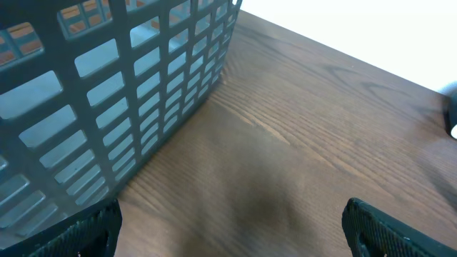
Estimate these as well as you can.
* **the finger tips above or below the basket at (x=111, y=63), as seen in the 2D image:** below
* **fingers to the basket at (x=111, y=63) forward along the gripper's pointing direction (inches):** 2.5
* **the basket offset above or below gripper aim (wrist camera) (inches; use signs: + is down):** -1.9
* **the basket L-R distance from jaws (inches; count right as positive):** -2.6
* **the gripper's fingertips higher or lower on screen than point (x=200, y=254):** higher
